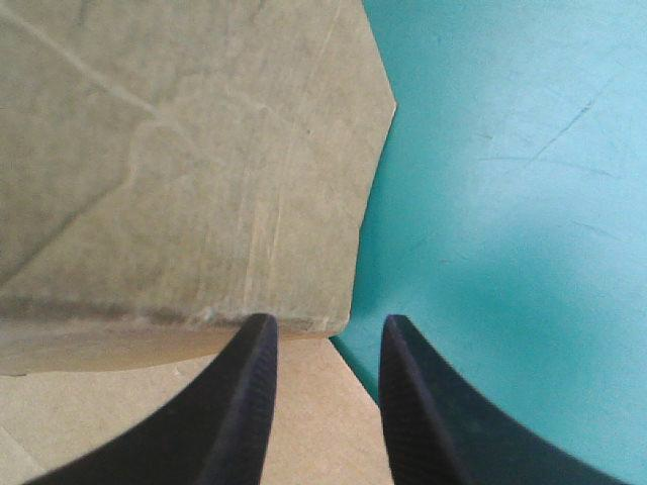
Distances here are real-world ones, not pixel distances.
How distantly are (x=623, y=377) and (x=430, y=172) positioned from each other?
0.106 metres

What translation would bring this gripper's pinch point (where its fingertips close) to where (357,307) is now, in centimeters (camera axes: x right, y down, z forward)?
(1.4, 0.8, 10.3)

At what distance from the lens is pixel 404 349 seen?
0.099 metres

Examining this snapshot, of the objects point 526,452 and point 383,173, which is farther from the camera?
point 383,173

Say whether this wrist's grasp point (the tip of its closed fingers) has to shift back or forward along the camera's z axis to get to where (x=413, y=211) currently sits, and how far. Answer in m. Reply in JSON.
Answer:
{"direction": "forward", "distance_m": 0.095}

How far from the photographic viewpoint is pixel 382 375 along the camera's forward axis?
113 mm

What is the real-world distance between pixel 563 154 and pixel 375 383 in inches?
4.85

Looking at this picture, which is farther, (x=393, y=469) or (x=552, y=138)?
(x=552, y=138)

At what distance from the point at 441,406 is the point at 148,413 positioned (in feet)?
0.736

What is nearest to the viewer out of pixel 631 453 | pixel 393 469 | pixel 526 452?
pixel 526 452

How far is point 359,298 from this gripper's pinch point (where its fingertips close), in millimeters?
104

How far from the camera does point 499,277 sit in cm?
20.4

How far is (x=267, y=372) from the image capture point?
0.344ft

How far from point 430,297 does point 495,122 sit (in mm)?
78

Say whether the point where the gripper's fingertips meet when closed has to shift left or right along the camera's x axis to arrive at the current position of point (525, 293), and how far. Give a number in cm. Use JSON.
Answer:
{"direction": "right", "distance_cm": 7.9}

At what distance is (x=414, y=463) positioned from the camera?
8.4 cm

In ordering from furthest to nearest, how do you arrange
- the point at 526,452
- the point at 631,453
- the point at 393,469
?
the point at 631,453, the point at 393,469, the point at 526,452

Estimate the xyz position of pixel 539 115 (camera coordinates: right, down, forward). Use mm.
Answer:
(86, -41, 200)

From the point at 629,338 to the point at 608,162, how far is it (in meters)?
0.067

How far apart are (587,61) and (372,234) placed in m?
0.109

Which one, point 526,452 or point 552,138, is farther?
point 552,138

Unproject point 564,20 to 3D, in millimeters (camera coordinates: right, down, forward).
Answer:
(95, -78, 197)

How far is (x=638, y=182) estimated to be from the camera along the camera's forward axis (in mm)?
187

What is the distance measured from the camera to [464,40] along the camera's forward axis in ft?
0.691

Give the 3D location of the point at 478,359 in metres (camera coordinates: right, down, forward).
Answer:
(0.064, 0.058, 0.206)

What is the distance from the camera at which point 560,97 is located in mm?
197

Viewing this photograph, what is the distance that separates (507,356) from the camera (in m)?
0.202
